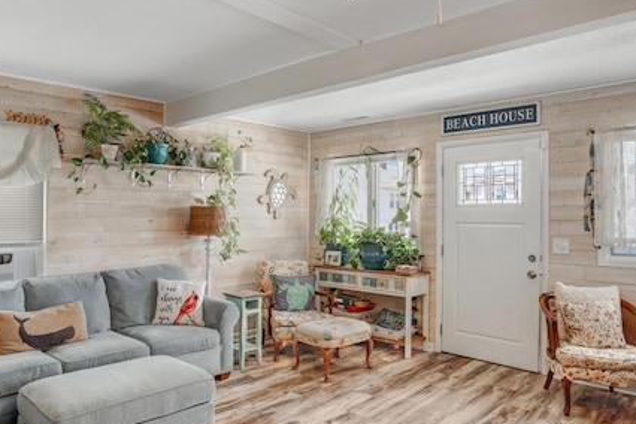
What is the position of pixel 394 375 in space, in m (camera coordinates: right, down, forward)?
(0.65, 1.42, 4.32)

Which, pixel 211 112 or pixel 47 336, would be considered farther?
pixel 211 112

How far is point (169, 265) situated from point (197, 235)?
0.41 metres

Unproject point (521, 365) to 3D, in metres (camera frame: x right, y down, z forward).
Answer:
(1.79, 1.36, 4.51)

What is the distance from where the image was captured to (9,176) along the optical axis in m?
3.56

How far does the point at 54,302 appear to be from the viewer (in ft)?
11.4

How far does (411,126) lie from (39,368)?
4.02m

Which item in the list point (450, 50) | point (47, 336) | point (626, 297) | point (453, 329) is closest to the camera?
point (450, 50)

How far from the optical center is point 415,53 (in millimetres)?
2809

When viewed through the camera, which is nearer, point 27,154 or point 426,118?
point 27,154

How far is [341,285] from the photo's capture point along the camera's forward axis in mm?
5304

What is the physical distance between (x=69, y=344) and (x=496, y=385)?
332cm

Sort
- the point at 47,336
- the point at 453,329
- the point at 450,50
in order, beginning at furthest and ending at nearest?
the point at 453,329 > the point at 47,336 > the point at 450,50

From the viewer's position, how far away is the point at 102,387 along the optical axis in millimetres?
2507

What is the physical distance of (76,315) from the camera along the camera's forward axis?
3.38 m

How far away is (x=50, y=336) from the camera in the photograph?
318 centimetres

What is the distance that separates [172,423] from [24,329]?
1279mm

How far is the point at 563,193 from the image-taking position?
14.1 feet

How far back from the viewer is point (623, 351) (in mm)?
3621

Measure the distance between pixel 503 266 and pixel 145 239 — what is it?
10.8 ft

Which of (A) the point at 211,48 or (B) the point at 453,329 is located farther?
(B) the point at 453,329

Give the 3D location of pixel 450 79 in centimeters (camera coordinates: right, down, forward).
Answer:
(100, -101, 386)

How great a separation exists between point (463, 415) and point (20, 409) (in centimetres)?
282
